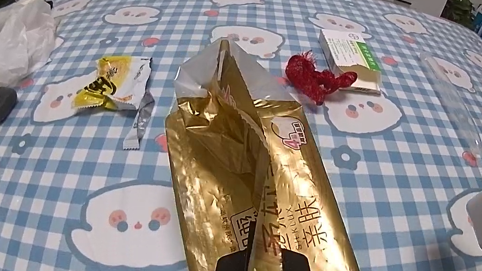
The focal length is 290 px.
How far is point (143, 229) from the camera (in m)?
0.21
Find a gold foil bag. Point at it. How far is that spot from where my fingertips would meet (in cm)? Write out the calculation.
Where the fingertips would meet: pixel (259, 237), depth ≈ 13.1 cm
Gold foil bag: pixel (245, 159), depth ≈ 14.2 cm
Forward = object depth - fingertip depth = 14.2 - 13.1 = 1.1 cm
Right of the fingertips ≈ -0.7 cm
Down from the fingertips ≈ -3.6 cm
Straight-line distance = √(forward² + right² + down²) = √(1.1² + (-0.7)² + (-3.6)²) = 3.8 cm
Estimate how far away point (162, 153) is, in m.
0.25
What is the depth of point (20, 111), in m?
0.27
